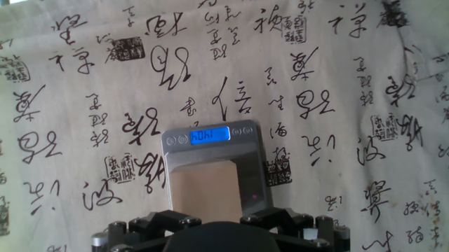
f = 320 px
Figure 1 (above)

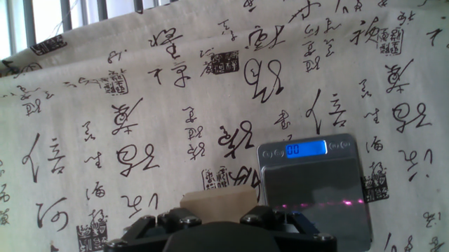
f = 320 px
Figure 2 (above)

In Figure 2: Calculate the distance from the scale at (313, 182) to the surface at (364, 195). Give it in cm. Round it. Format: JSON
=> {"result_cm": 6}
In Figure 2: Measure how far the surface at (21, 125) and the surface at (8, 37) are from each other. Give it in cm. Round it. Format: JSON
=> {"result_cm": 10}
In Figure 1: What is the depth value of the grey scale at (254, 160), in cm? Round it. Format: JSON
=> {"result_cm": 33}
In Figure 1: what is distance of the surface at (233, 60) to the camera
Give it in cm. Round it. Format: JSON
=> {"result_cm": 34}
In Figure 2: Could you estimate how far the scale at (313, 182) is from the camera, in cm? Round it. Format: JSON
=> {"result_cm": 32}
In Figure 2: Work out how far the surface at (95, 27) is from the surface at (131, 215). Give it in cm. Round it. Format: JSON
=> {"result_cm": 19}
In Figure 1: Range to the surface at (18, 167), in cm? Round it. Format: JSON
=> {"result_cm": 33}
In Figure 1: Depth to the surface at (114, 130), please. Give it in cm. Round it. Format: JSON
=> {"result_cm": 33}
